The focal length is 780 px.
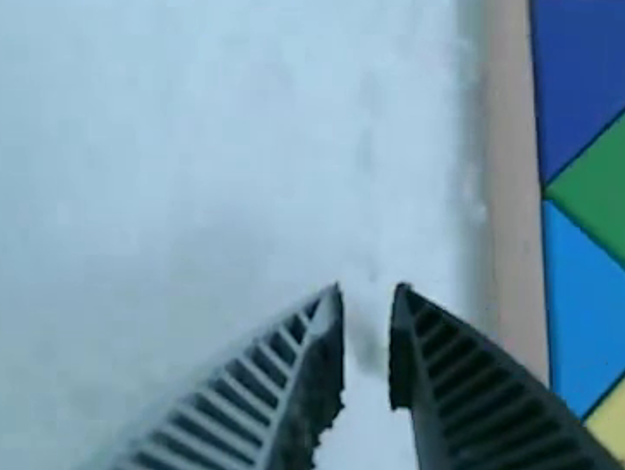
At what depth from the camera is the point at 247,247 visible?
156mm

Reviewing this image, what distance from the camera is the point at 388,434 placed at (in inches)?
5.79

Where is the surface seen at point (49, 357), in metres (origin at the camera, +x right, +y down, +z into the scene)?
(-0.049, 0.023, 0.155)

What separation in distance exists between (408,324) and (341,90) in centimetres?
6.0

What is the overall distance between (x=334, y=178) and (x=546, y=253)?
44 mm

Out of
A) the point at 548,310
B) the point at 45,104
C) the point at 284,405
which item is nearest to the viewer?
the point at 284,405

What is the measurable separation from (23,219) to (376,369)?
76 mm

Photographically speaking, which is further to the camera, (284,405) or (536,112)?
(536,112)

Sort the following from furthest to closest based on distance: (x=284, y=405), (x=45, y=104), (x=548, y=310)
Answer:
(x=45, y=104)
(x=548, y=310)
(x=284, y=405)

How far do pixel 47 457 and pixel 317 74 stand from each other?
0.089m

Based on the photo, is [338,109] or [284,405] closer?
[284,405]

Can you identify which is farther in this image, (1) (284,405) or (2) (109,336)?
(2) (109,336)

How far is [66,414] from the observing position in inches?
6.00

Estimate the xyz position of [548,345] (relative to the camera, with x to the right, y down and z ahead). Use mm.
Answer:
(43, 20, 143)

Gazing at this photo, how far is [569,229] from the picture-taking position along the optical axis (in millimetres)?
146

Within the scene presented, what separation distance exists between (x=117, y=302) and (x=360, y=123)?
5.9 cm

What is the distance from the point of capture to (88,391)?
0.501ft

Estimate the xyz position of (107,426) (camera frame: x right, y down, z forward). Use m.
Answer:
(-0.037, 0.035, 0.151)

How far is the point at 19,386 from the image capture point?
154 mm

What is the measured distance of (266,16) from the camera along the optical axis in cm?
16.6

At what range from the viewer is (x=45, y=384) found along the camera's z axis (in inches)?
6.06

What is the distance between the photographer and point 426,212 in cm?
15.4
